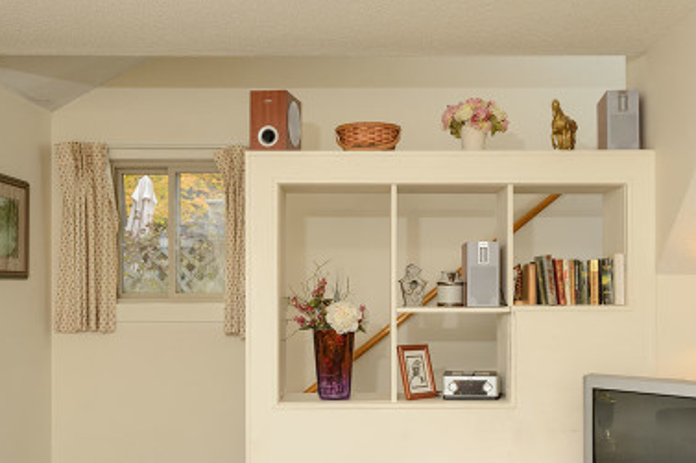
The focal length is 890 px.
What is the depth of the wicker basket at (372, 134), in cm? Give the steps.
Edges: (335, 135), (401, 135)
Actual size ~ 24.3 cm
Size in the image = 401 - 335 = 66 px
Distance = focal length * actual size / size in the image = 890 * 24.3 / 66 = 327.7 cm
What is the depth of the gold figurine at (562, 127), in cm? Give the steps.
Edges: (556, 98), (556, 149)
Actual size ~ 18.9 cm
Size in the image = 149 - 98 = 51 px
Distance = focal length * actual size / size in the image = 890 * 18.9 / 51 = 329.8 cm
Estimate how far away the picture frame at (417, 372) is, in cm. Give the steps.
Edges: (411, 344), (422, 399)
Actual size ~ 21.1 cm
Size in the image = sqrt((422 - 411)**2 + (399 - 344)**2) = 56 px
Distance = focal length * actual size / size in the image = 890 * 21.1 / 56 = 335.3 cm
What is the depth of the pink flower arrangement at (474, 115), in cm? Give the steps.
Edges: (441, 121), (507, 116)
Actual size ~ 24.9 cm
Size in the image = sqrt((507 - 441)**2 + (121 - 116)**2) = 66 px
Distance = focal length * actual size / size in the image = 890 * 24.9 / 66 = 335.8 cm
